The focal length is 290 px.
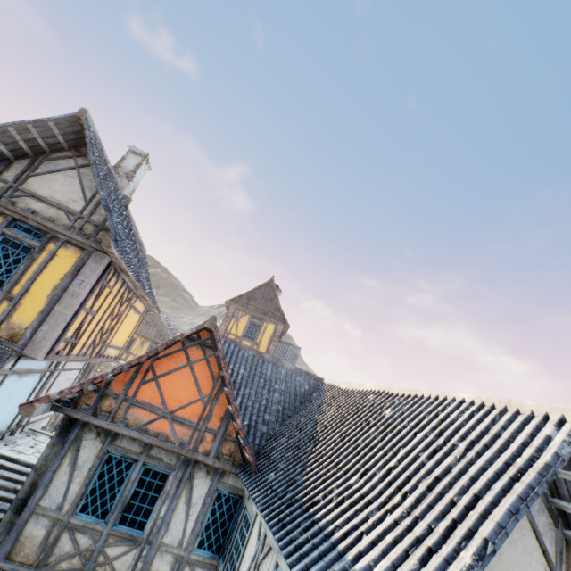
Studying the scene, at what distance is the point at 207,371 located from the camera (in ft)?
23.5

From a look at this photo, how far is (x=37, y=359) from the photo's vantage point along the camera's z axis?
22.8 feet

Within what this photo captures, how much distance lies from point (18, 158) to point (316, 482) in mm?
10786

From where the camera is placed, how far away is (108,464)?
6.53m

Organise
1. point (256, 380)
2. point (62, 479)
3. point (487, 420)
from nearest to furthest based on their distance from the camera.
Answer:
point (487, 420)
point (62, 479)
point (256, 380)

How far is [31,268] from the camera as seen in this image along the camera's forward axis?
7297 millimetres

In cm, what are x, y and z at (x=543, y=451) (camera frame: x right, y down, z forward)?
(307, 196, 339)

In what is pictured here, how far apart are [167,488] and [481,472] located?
6.61 m

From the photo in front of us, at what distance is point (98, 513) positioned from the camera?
6.27m

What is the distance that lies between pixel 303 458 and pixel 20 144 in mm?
10401

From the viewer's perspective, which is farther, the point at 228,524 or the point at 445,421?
the point at 228,524

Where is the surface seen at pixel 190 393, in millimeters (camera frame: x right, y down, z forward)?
(-2304, 2628, 6922)

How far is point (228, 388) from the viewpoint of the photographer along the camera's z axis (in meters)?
6.53

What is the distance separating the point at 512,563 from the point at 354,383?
16.5ft

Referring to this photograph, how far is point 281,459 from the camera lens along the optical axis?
6.36m

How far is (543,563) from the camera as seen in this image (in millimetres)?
3762

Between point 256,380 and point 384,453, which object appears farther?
point 256,380

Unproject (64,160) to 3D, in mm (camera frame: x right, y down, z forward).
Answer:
(-6320, -3588, 8172)

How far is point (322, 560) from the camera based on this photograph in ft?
11.1

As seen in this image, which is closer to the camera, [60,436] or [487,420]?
[487,420]

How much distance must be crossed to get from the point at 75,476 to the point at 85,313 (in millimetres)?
4022

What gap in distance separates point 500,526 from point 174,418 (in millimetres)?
6124

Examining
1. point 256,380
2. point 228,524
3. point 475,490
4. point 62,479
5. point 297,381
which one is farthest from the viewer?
point 297,381
